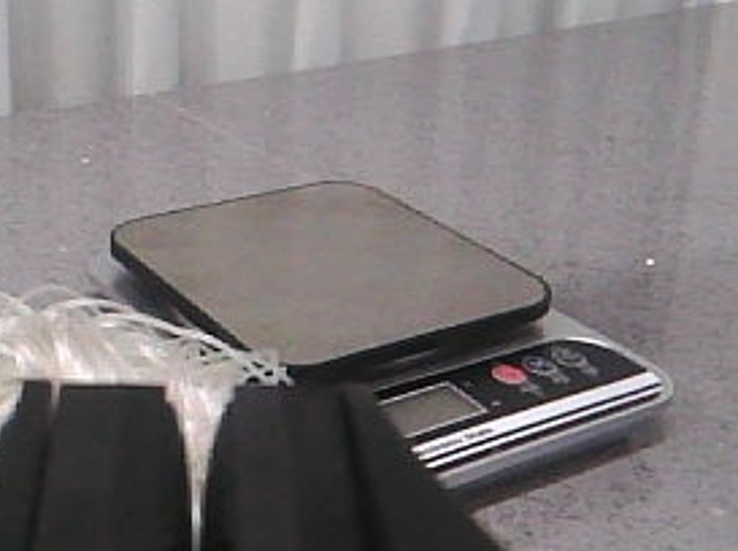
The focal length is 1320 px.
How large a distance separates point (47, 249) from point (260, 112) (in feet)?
0.81

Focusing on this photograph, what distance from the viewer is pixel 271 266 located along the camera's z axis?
0.53m

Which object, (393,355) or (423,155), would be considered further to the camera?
(423,155)

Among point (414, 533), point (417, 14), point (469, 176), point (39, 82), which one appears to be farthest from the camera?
point (417, 14)

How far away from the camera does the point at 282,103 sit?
2.786ft

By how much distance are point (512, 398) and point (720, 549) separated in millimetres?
79

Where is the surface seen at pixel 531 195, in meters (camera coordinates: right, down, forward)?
(0.085, -0.043, 0.721)

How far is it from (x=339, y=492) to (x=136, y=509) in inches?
0.64

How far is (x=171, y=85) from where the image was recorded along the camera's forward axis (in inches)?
34.09

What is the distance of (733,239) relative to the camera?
683 millimetres

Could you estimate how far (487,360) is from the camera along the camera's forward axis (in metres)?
0.49

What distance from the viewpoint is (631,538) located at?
0.44 metres

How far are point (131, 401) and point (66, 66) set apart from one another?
2.486 ft

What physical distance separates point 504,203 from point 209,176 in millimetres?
158

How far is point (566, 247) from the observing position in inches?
25.92

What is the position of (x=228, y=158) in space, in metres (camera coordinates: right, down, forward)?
(-0.079, -0.066, 0.746)

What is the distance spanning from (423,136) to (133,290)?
0.921 ft

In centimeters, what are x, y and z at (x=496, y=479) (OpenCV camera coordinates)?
(4.1, 6.7, 45.5)

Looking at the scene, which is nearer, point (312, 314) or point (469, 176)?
point (312, 314)

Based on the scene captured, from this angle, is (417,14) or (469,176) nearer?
(469,176)

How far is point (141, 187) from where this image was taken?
27.49 inches

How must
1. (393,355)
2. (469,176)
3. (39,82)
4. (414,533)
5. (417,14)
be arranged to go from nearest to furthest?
(414,533), (393,355), (469,176), (39,82), (417,14)

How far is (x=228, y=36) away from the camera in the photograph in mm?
893
